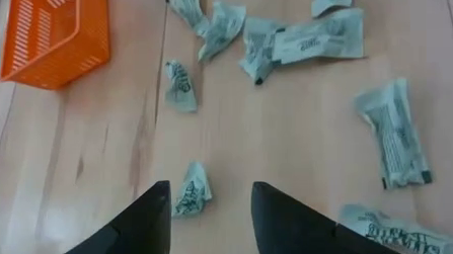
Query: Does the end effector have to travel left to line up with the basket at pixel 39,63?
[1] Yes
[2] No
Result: 1
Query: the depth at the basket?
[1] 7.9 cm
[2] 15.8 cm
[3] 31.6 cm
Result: 3
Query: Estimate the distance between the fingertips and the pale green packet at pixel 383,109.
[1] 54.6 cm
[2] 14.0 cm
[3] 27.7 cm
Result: 2
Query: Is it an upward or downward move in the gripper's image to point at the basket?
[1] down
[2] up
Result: 2
